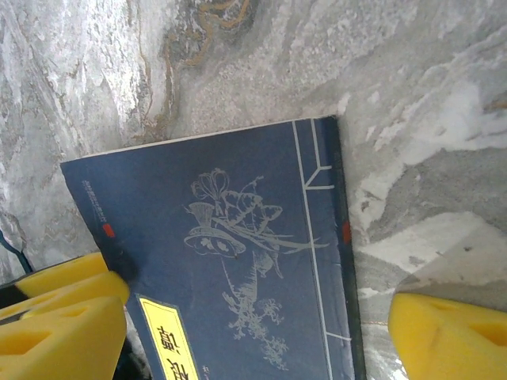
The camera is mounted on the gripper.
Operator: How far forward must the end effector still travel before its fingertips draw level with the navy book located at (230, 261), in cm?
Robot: 2.1 cm.
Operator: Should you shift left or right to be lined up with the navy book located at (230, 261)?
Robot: Left.
